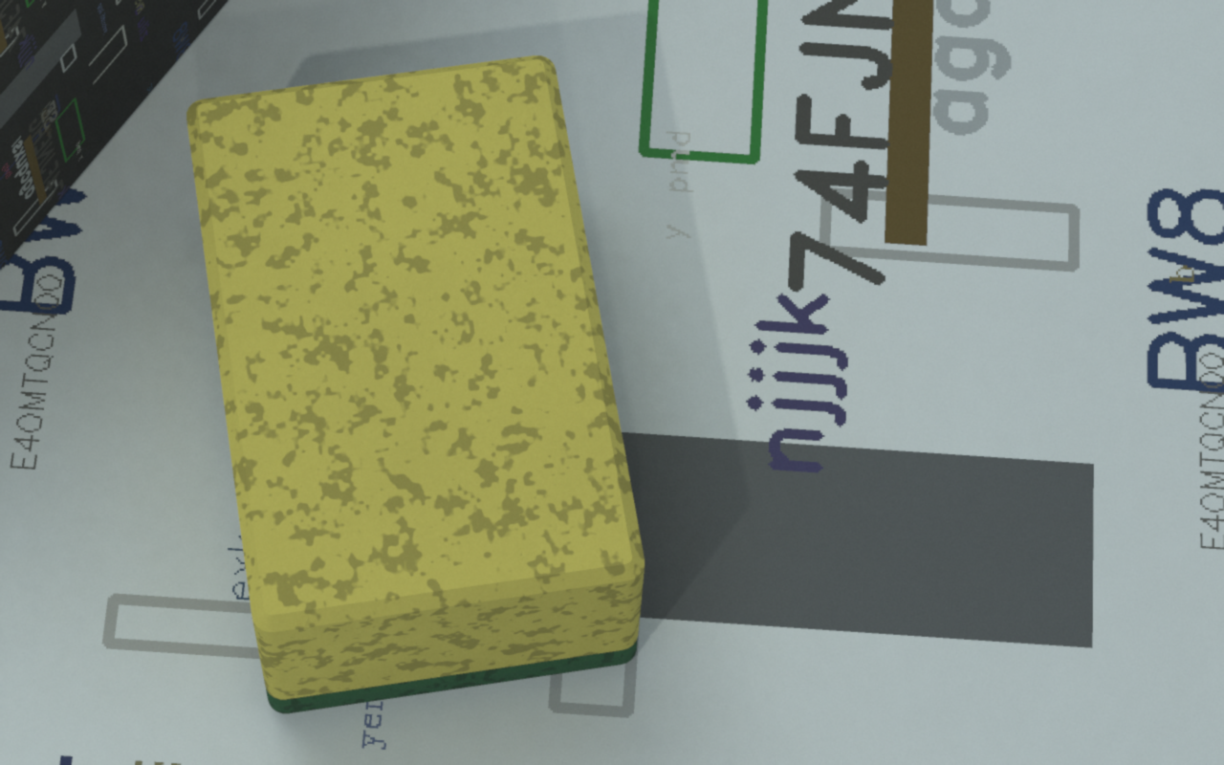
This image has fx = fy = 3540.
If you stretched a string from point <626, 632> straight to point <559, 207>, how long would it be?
Going straight from point <626, 632> to point <559, 207> covers 0.068 meters.
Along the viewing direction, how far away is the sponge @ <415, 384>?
From where the picture was taken, the sponge @ <415, 384> is about 0.552 meters away.
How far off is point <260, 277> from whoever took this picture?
Seen from the camera, point <260, 277> lies at a depth of 0.559 meters.
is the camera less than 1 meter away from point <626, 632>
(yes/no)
yes
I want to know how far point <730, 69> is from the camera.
The range from the camera to point <730, 69> is 0.624 meters.
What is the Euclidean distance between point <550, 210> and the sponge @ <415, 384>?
As the crow flies, point <550, 210> to the sponge @ <415, 384> is 0.037 meters.
